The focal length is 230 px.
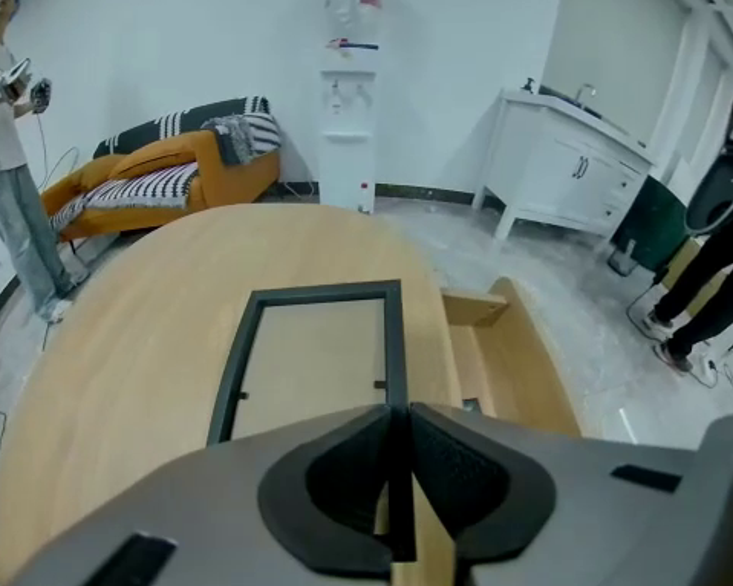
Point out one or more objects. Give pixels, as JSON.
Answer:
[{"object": "striped sofa", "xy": [156, 178]}, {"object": "water dispenser", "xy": [349, 80]}]

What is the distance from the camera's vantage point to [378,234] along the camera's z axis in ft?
1.03

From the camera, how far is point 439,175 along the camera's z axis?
1357 mm

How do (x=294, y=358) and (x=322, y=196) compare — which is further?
(x=322, y=196)

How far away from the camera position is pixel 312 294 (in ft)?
0.50

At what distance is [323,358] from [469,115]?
1.56 metres

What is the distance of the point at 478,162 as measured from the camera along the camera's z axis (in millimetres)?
1272

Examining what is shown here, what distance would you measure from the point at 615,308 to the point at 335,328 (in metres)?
1.47

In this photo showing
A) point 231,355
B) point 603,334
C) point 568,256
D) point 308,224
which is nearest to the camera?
point 231,355

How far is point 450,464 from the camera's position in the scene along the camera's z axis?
0.07 meters

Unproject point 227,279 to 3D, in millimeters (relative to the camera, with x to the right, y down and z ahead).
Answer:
(-155, -16, 243)

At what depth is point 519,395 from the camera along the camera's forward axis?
24.6 cm

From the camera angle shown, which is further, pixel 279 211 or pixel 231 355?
pixel 279 211

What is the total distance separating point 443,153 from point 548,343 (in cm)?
141.0

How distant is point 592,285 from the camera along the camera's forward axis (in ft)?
3.02

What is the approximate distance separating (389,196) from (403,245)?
4.321 ft

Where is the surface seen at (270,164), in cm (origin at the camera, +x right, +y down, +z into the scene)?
(-54.8, -70.7, 116.8)

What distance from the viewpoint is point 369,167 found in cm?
106.1
